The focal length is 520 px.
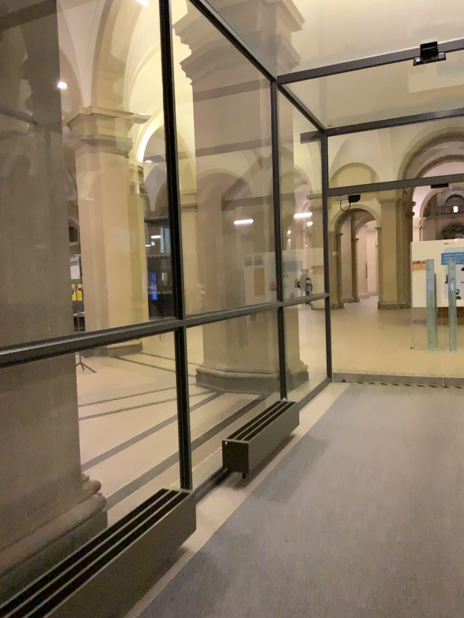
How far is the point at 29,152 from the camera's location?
2541mm

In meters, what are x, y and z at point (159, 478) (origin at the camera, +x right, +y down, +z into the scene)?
(-0.50, 1.23, 3.61)

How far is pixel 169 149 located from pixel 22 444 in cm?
178

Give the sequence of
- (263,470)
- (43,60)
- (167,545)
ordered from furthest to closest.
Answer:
1. (263,470)
2. (43,60)
3. (167,545)

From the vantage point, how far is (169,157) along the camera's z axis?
3.01m

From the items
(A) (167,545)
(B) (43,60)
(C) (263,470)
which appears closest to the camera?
(A) (167,545)

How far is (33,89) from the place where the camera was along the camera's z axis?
8.48ft

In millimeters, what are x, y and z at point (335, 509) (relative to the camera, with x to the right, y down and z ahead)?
(616, 1217, 3027)

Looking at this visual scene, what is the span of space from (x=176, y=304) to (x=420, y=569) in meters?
1.88

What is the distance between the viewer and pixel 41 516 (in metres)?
2.53

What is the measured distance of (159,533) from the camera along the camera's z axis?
93.9 inches

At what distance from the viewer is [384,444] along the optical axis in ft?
13.5

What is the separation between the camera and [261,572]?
242 centimetres

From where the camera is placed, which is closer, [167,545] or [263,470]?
[167,545]

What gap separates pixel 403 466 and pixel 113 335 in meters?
2.35

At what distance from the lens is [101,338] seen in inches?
95.4

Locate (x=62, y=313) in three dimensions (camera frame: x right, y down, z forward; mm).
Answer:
(-896, 62, 2748)

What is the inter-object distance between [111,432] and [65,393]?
205 cm

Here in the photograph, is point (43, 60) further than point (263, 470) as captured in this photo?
No

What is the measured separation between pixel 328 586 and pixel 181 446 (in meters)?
1.08

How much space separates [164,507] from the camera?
2531 millimetres

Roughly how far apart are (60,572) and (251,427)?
2.03m
